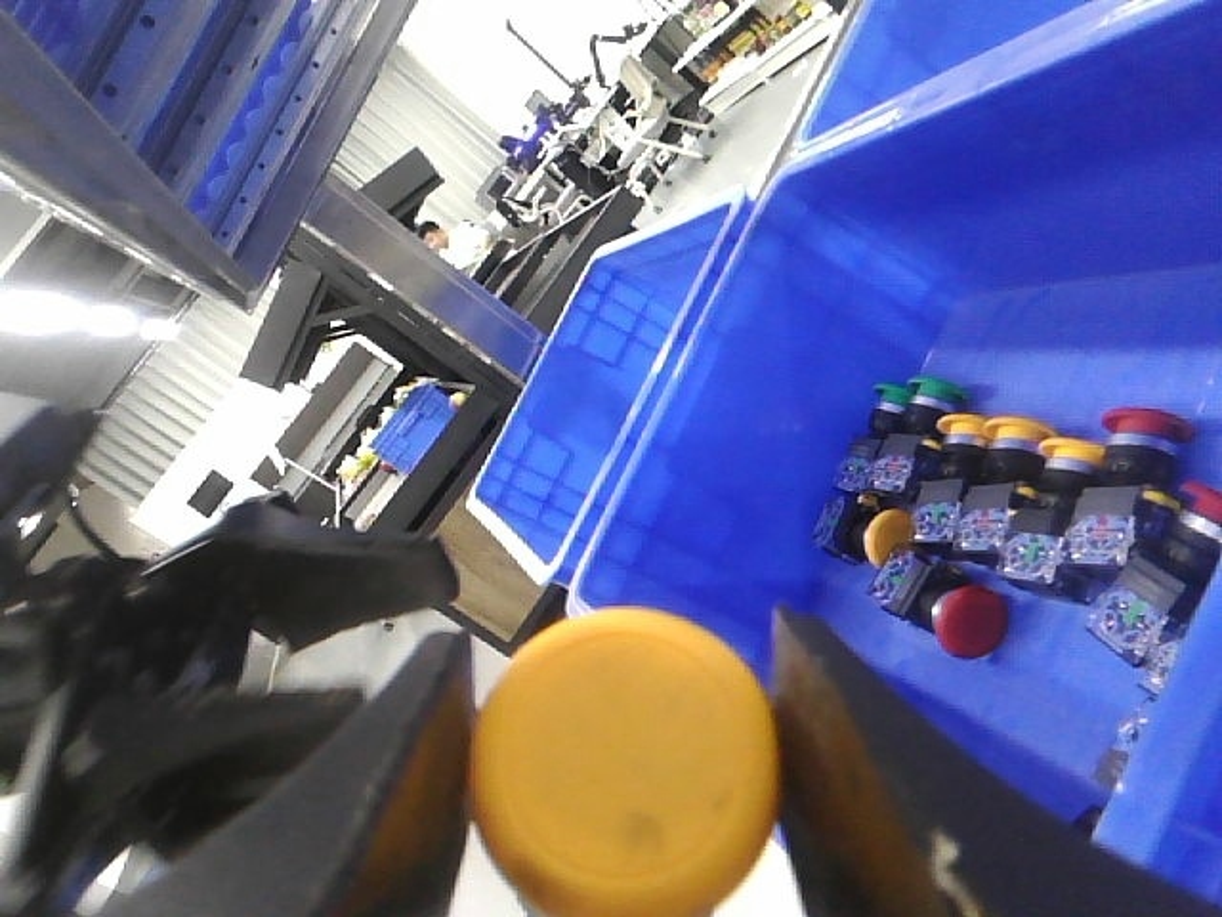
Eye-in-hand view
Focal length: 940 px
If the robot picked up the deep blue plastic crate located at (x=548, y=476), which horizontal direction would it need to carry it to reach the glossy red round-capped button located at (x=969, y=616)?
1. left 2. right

2

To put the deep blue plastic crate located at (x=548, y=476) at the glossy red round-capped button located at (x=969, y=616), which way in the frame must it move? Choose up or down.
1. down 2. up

1

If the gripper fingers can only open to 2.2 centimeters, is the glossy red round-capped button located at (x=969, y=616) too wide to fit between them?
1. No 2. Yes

2

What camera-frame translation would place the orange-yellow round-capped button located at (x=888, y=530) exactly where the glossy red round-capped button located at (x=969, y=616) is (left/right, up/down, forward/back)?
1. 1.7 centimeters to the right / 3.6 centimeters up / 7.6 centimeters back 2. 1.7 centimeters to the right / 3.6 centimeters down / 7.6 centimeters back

2

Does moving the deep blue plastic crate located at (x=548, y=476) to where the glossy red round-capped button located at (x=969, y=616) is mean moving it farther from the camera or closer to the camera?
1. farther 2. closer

2

